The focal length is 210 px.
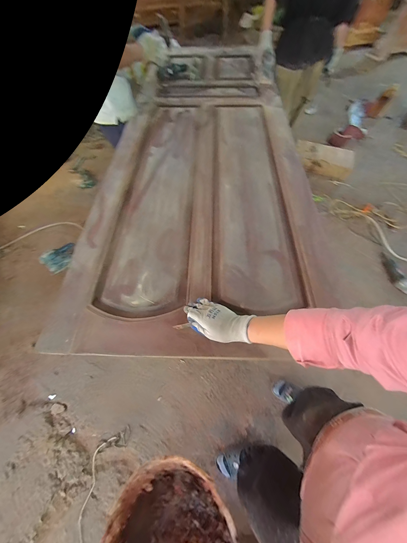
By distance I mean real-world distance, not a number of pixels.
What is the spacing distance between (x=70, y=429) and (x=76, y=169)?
204.2cm

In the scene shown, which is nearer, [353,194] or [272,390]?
[272,390]

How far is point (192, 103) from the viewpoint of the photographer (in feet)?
3.87

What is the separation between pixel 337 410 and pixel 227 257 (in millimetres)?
450

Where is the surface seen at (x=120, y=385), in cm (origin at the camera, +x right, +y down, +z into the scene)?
(-46.2, 62.9, 116.3)

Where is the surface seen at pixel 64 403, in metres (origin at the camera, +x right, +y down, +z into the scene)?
(-0.745, 0.704, 1.123)

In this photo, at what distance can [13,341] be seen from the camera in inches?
49.20

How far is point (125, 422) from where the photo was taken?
42.69 inches

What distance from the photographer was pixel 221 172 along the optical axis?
2.886 feet

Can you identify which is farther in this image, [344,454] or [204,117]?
[204,117]

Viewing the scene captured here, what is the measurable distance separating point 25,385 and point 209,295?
49.95 inches

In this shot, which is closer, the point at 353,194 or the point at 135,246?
the point at 135,246

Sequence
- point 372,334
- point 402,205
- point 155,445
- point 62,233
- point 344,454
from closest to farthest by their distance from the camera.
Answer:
1. point 372,334
2. point 344,454
3. point 155,445
4. point 62,233
5. point 402,205

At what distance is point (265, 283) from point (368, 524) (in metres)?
0.47

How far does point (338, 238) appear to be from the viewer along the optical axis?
5.245 feet

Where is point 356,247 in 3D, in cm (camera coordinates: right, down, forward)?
(116.2, -18.8, 156.6)

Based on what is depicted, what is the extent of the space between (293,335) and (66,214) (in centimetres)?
214.7

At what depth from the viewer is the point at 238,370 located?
1.18m

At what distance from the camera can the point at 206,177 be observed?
85.4 centimetres

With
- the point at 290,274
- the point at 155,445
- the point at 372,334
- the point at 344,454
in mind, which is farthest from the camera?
the point at 155,445

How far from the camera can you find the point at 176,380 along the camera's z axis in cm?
116.1

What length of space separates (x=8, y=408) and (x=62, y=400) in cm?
25.4

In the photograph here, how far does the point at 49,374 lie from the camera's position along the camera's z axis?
3.824 feet
